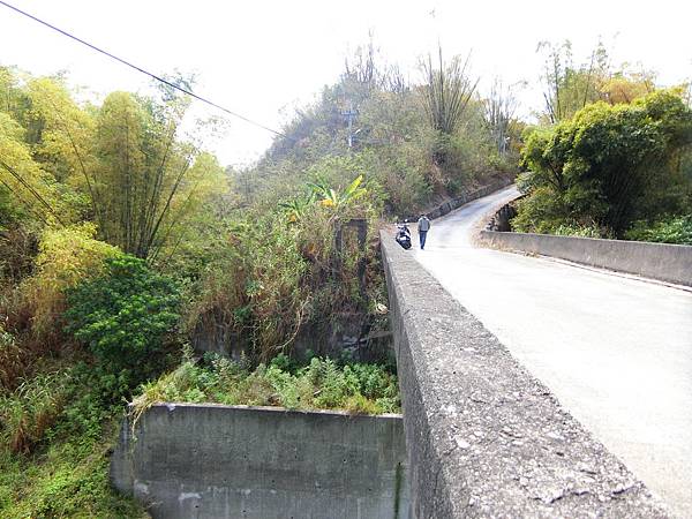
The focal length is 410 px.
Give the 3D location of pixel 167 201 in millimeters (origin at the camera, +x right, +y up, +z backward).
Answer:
(-3831, 1252, -8789)

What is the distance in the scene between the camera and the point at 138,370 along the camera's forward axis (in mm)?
7348

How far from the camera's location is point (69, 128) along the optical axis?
25.1 feet

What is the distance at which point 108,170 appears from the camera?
322 inches

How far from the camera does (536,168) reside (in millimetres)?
14602

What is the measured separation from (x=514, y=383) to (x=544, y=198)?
15104 mm

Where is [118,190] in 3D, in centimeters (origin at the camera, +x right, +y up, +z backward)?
(-468, 141, -840)

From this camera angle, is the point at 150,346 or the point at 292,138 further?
the point at 292,138

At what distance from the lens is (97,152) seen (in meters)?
8.06

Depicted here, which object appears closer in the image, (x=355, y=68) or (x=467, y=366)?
(x=467, y=366)

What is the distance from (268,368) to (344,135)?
16.8m

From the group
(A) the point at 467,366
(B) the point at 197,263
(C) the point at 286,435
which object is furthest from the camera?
(B) the point at 197,263

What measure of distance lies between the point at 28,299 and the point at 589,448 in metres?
9.95

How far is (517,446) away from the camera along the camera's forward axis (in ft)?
3.47

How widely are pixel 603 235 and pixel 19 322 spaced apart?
14827 millimetres

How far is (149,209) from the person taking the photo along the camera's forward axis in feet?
28.5

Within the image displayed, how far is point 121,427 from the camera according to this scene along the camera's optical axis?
610 cm

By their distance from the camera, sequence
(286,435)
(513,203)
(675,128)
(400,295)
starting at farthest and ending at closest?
(513,203) → (675,128) → (286,435) → (400,295)

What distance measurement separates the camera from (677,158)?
11.5 meters

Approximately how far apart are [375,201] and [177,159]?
16.3 feet

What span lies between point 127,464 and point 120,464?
115 millimetres

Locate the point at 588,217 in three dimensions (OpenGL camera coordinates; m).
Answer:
(7.77, 1.35, -13.08)
